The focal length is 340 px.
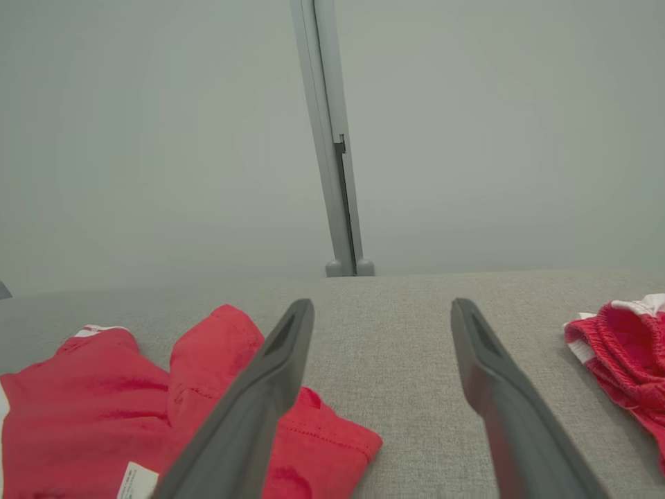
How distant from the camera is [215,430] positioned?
0.063m

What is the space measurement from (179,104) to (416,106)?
0.461m

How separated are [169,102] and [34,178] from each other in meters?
0.414

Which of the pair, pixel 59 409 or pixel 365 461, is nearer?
pixel 365 461

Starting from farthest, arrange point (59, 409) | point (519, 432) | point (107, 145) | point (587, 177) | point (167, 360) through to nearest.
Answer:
point (107, 145) → point (587, 177) → point (167, 360) → point (59, 409) → point (519, 432)

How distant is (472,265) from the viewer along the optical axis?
2.370 ft

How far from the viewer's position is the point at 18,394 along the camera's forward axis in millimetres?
259

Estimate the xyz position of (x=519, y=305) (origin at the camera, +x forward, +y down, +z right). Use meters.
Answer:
(0.328, 0.057, 0.192)

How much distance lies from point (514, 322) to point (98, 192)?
0.910 meters

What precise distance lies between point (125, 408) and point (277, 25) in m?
0.639

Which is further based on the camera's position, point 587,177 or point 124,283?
point 124,283

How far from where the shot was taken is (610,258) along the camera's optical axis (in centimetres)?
64.1

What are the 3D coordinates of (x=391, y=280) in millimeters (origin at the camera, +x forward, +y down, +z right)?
(420, 38, 72)

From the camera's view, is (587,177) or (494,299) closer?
(494,299)

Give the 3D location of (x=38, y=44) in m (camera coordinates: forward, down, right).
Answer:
(0.735, -0.399, -0.573)

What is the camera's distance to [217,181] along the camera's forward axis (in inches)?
30.54

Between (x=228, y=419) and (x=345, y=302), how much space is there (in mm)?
319

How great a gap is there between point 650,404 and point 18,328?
648 millimetres

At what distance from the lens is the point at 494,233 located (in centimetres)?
68.5

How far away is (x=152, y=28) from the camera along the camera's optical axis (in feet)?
2.229

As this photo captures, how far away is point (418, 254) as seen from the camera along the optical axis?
74.2 cm

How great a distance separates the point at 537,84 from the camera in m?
0.566

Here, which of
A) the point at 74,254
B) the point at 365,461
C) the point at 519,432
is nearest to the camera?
the point at 519,432
